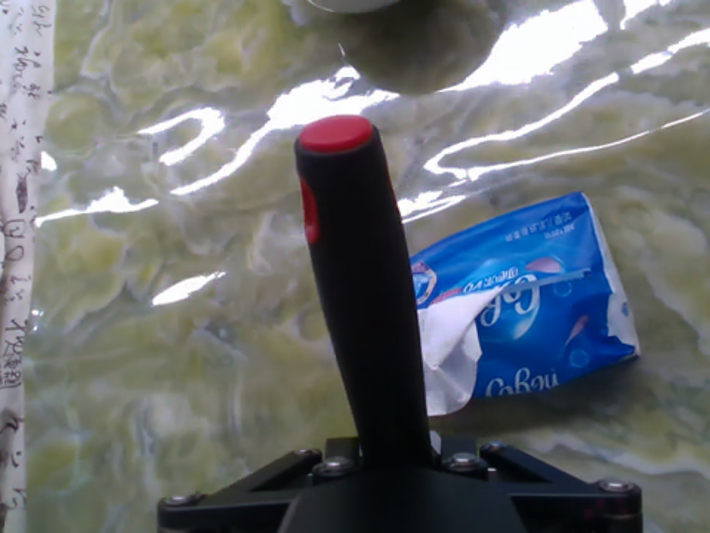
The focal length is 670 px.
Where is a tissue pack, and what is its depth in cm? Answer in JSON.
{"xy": [540, 326], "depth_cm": 37.0}
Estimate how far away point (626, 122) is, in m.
0.430
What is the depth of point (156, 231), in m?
0.564
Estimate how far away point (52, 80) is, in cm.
67.3
